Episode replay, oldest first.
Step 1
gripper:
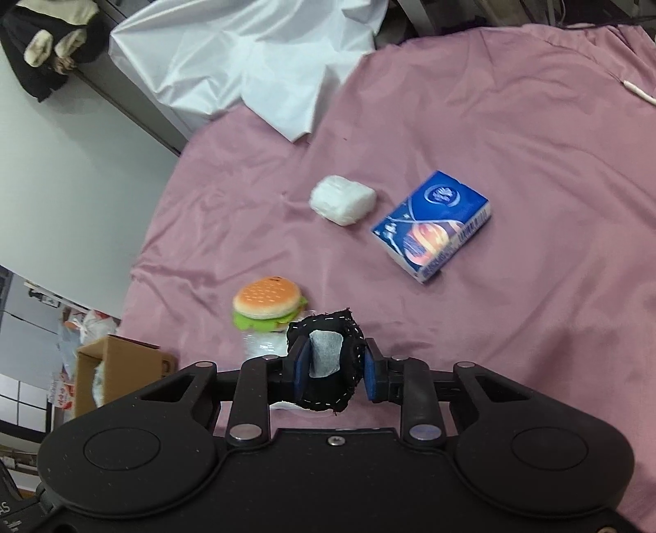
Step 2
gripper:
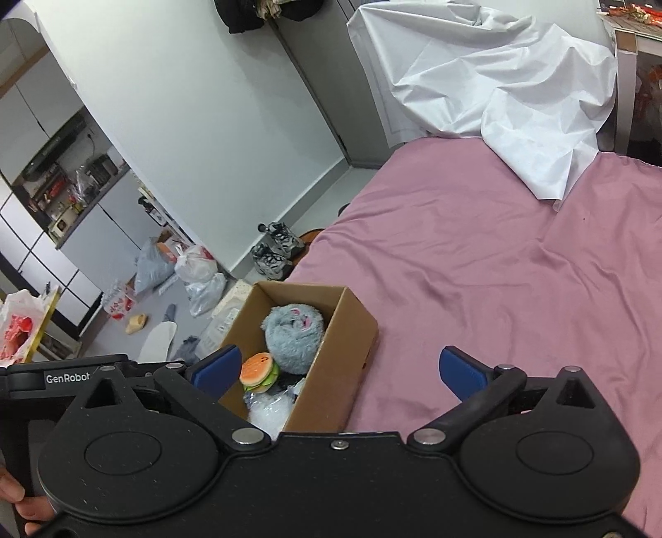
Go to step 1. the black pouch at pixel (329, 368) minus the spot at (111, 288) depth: -1.029 m
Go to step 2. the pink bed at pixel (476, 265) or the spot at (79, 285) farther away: the spot at (79, 285)
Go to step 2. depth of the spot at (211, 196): 1.294 m
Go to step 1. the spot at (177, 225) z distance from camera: 0.435 m
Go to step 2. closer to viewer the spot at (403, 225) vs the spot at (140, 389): the spot at (140, 389)
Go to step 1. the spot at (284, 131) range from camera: 0.353 m
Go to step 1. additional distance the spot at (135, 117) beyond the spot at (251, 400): 1.103 m
